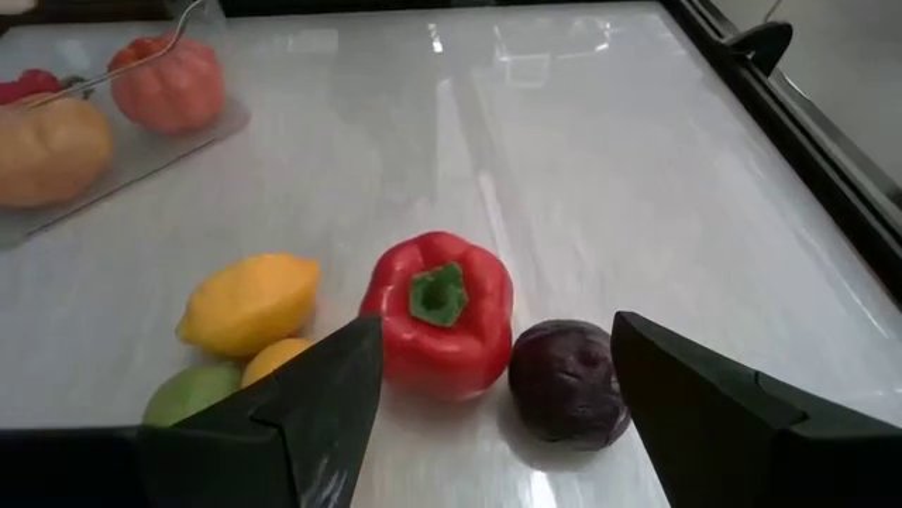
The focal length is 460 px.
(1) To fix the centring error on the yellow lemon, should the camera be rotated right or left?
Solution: Left
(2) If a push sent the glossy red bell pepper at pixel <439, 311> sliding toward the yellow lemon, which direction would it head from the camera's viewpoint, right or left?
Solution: Left
